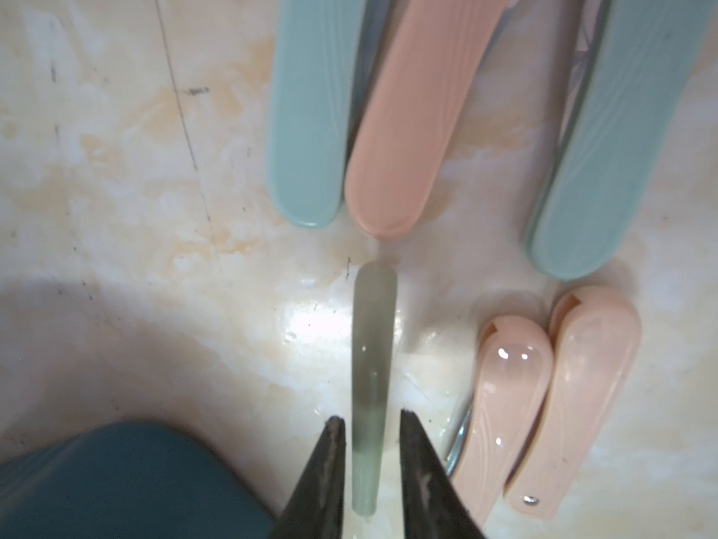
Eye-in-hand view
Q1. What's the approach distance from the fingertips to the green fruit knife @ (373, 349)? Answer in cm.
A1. 1.7 cm

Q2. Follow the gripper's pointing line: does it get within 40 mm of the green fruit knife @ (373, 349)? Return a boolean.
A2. true

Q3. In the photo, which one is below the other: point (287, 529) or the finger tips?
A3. point (287, 529)

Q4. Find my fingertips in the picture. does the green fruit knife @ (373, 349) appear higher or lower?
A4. higher

